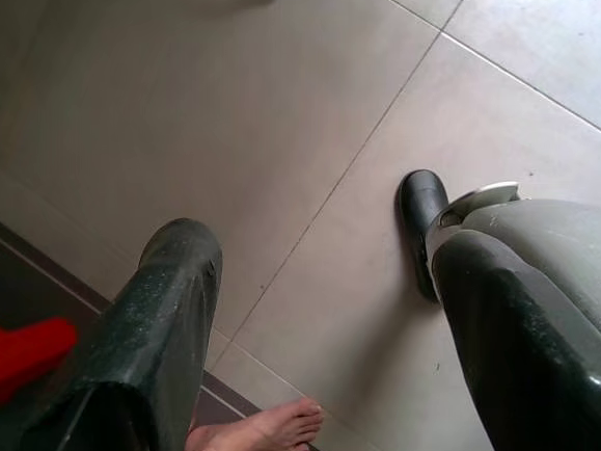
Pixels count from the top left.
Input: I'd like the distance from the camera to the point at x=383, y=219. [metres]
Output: 0.660 meters
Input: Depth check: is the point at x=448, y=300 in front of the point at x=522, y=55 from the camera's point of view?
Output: yes
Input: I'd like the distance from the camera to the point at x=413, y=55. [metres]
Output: 0.625 meters
